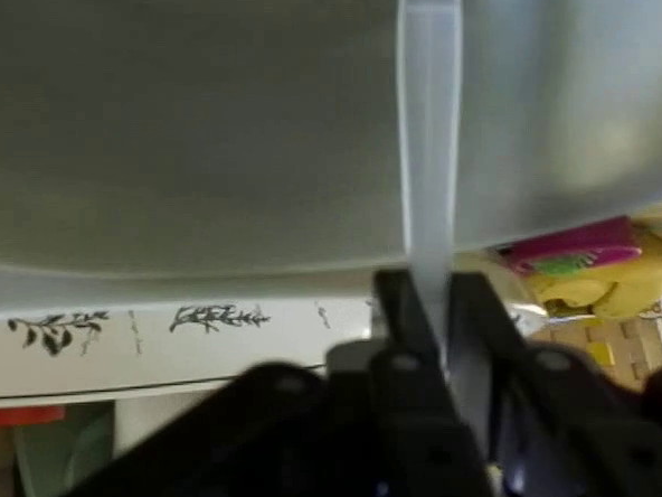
If I'm looking through this camera, how far away is the spot at (403, 422)?
=> 4 in
What's the distance to the spot at (623, 396) from the camera position?
=> 4 in
What distance is the spot at (145, 478) from the camera at?
=> 4 in
